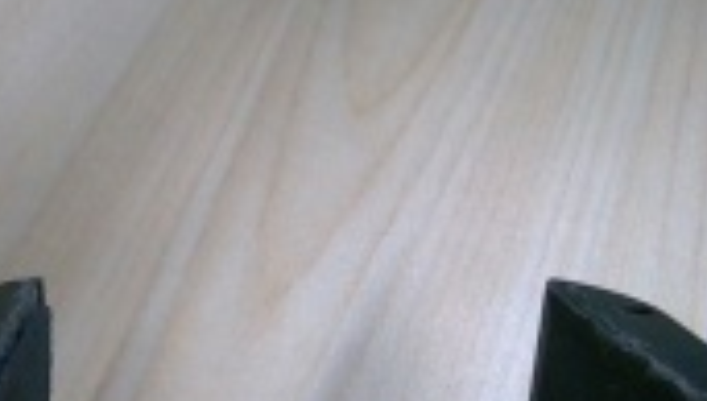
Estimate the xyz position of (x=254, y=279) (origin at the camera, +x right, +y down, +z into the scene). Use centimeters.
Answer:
(-1.5, 1.2, 13.4)

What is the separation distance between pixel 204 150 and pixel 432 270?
0.041 metres

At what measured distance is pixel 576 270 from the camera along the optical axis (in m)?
0.154

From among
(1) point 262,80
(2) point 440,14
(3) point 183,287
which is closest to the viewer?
(3) point 183,287

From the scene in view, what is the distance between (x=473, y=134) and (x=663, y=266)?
0.127 feet

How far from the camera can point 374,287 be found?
140mm

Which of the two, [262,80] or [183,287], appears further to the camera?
[262,80]

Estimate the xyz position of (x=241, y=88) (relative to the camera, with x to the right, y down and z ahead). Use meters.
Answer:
(-0.019, -0.018, 0.152)

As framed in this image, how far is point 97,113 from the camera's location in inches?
5.51

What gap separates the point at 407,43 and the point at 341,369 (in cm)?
6.6

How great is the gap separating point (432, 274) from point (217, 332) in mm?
37

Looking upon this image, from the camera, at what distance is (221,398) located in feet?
0.401

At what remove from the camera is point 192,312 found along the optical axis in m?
0.128

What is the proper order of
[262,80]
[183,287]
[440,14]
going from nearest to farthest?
[183,287] → [262,80] → [440,14]

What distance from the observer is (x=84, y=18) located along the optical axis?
149 mm

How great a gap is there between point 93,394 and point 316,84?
6.8 centimetres

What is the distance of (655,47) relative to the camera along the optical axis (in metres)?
0.189

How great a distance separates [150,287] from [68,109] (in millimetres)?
33

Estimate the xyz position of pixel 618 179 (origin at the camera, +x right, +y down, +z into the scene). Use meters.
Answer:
(0.045, -0.003, 0.167)

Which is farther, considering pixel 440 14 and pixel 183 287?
pixel 440 14

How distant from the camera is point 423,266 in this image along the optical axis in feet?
0.475

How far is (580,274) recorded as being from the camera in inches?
6.05
